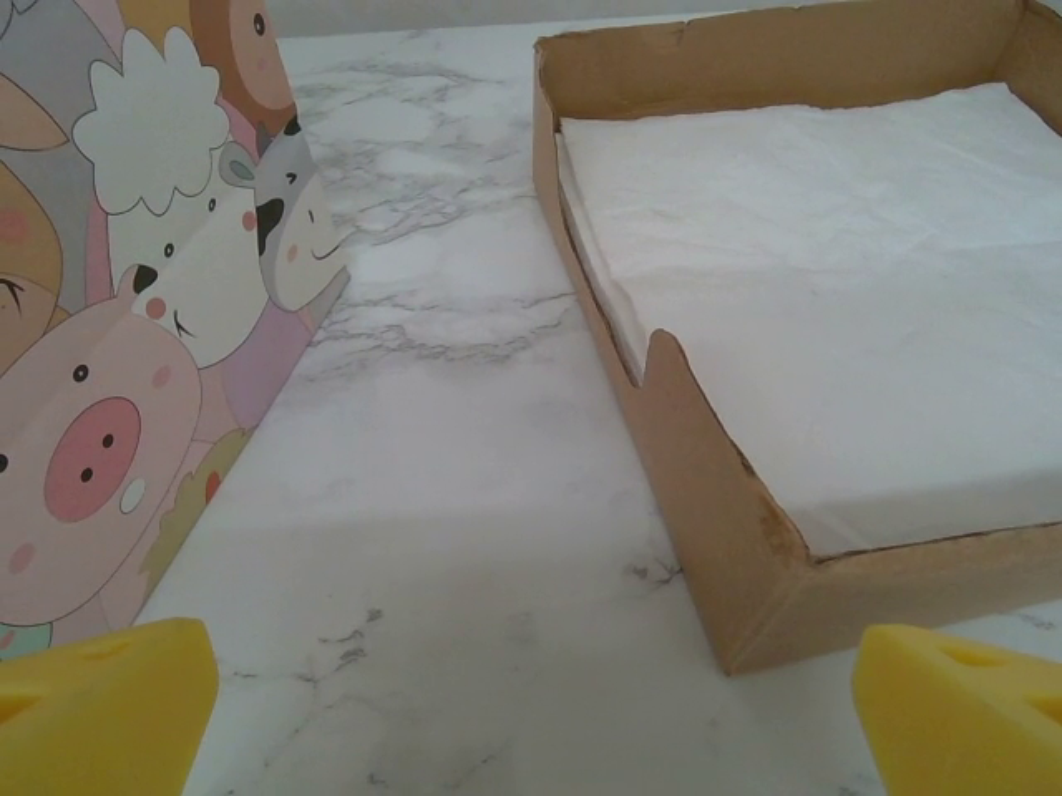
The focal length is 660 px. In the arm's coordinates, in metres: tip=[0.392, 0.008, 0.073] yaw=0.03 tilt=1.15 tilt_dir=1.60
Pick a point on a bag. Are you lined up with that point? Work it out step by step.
Bag: pixel (175, 266)
Going straight down, the gripper lands at: (538, 758)
Error right in the picture: about -0.083 m
Error up in the picture: about 0.088 m
Picture right, in the arm's axes = (cos(yaw), sin(yaw)) = (cos(0.03), sin(0.03)) = (1.000, 0.030)
Picture up, in the arm's axes = (-sin(yaw), cos(yaw)) = (-0.030, 1.000)
Move = error right * picture right + error up * picture up = -0.083 * (1.000, 0.030) + 0.088 * (-0.030, 1.000) = (-0.086, 0.086) m
Target = tip + move = (0.392, 0.008) + (-0.086, 0.086) = (0.306, 0.094) m
Length of the move = sqrt((-0.086)^2 + 0.086^2) = 0.122 m
Lined up (within 0.02 m)? 0.122 >= 0.02, so no
